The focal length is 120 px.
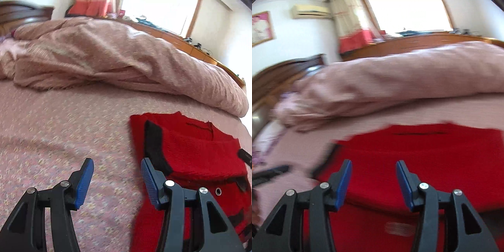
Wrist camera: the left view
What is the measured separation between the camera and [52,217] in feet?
0.13

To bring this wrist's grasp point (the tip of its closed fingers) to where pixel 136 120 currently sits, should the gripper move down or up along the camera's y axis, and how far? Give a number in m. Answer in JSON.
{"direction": "up", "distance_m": 0.051}

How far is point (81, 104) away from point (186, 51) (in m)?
2.19

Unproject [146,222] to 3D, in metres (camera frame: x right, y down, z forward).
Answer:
(0.033, 0.140, 0.131)

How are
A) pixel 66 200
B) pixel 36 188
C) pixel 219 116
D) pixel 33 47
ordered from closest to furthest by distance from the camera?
pixel 66 200, pixel 36 188, pixel 33 47, pixel 219 116

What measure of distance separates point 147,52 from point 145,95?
13.7cm

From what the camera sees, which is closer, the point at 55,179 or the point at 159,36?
the point at 55,179

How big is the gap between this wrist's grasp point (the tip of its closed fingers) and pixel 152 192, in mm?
61

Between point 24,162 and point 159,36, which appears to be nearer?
point 24,162

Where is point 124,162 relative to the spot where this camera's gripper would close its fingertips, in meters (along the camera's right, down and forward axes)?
(0.006, 0.026, 0.078)

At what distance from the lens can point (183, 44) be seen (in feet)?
5.04

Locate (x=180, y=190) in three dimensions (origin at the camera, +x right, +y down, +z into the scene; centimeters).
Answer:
(3.8, 4.3, 6.6)

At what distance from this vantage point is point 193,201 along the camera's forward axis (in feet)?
0.20

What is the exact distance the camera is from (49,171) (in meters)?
0.16

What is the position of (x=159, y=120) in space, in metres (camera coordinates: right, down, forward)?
(0.082, -0.014, 0.287)

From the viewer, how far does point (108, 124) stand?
0.850ft

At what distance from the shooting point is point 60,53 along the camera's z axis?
0.25 meters

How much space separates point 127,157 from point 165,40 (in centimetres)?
211.3

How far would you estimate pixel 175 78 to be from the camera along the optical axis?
0.33 m

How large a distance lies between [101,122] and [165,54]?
0.27 m

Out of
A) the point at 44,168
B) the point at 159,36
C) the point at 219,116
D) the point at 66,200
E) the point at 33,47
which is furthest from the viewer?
the point at 159,36

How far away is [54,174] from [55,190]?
12.3 cm

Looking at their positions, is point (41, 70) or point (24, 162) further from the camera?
point (41, 70)

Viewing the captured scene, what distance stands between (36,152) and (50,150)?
3.0cm

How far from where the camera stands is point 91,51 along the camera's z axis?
26.8 cm

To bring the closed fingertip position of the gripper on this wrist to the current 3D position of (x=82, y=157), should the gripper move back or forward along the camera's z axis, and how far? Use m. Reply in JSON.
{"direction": "forward", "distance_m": 0.062}

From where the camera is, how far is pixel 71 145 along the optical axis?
0.20 meters
